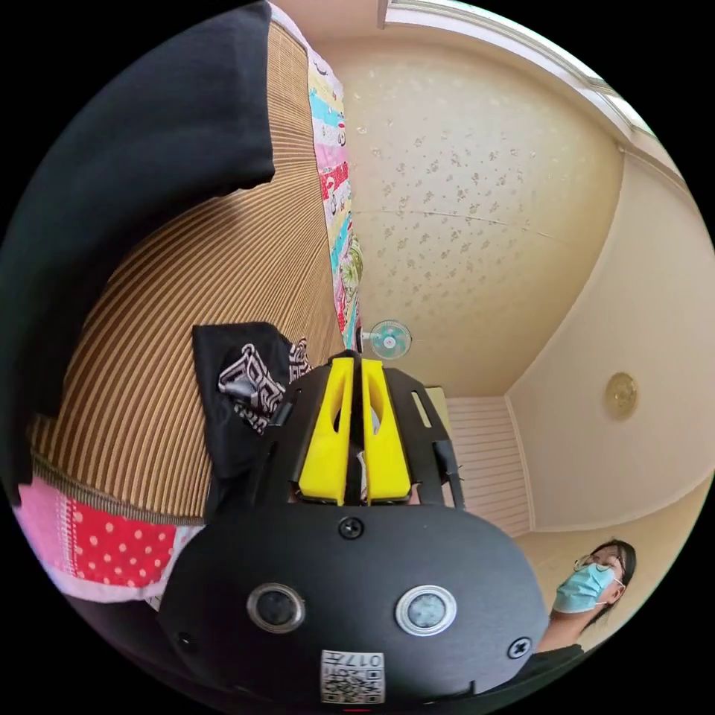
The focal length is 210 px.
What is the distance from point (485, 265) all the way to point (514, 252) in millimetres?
328

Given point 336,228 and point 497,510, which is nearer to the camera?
point 336,228

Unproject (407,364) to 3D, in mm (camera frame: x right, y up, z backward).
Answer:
(648, 0, -2892)

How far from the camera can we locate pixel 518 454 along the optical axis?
2801 millimetres

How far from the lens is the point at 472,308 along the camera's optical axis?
6.831ft

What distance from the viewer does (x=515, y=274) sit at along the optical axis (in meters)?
1.69

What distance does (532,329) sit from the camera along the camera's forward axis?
2194 millimetres

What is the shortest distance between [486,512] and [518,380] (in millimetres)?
2234

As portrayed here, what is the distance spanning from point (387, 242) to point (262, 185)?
60.44 inches

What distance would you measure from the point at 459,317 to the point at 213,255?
239.6 cm

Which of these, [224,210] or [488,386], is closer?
[224,210]

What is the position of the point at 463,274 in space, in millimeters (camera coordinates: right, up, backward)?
(986, 866, -1783)

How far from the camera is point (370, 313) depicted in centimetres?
223.1

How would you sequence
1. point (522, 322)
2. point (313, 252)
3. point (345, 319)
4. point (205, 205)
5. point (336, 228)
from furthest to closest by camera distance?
point (522, 322)
point (345, 319)
point (336, 228)
point (313, 252)
point (205, 205)

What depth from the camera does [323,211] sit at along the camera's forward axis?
0.74 meters

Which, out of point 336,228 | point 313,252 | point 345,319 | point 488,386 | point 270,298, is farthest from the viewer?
point 488,386

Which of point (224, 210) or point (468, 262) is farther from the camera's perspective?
point (468, 262)

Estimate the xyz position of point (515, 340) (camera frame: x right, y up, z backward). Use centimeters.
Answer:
(208.7, 32.1, -238.5)

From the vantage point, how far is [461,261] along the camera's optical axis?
1685 mm

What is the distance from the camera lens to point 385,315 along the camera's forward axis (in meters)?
2.25

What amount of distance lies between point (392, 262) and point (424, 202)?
1.960ft

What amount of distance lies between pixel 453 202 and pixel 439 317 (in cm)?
122.0

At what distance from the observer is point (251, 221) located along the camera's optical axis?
30.4 cm
